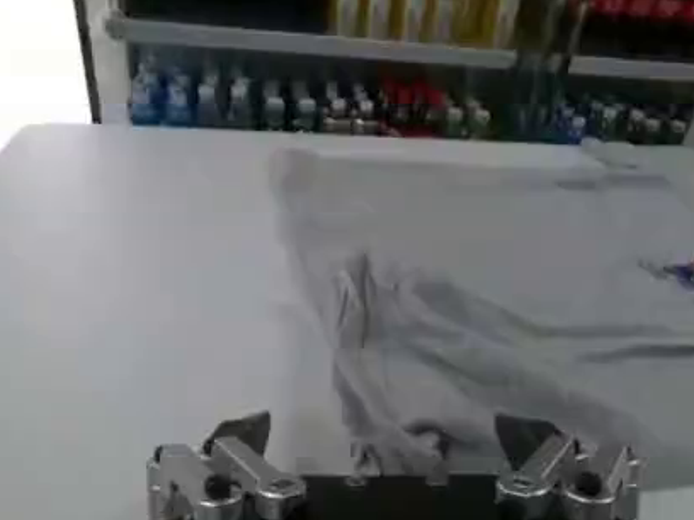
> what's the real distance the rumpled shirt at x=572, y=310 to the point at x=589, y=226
Roughly 0.13 m.
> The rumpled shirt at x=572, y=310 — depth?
Roughly 0.35 m.
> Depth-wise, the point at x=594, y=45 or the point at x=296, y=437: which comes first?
The point at x=296, y=437.
